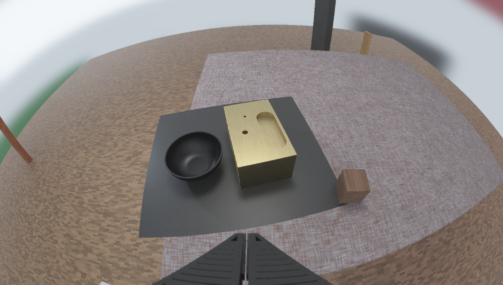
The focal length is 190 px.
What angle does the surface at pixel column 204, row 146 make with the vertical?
about 42 deg

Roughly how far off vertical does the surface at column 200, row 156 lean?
about 85 deg

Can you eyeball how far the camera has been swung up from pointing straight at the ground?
about 43 deg

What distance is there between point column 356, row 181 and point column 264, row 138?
about 208 mm

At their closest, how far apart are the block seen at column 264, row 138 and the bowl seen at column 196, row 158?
about 21 mm

